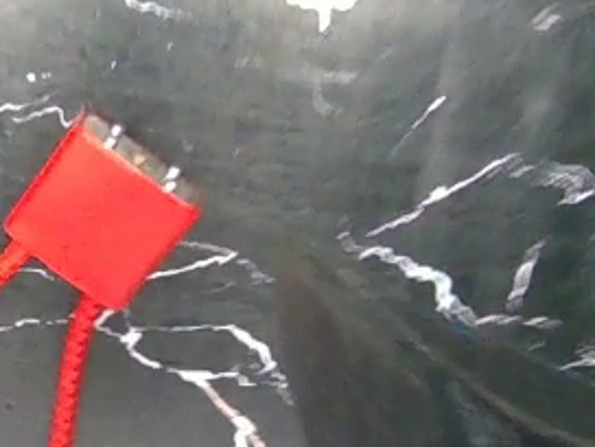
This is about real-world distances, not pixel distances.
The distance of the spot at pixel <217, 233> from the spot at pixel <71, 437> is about 6 centimeters.
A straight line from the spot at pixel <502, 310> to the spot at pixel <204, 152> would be 8 centimeters long.
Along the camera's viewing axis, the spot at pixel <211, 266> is 23 centimeters out.
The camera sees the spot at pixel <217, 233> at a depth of 23 centimeters.
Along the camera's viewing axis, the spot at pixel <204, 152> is 22 centimeters out.
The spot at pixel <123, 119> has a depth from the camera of 22 centimeters.
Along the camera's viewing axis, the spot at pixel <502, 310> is 25 centimeters out.
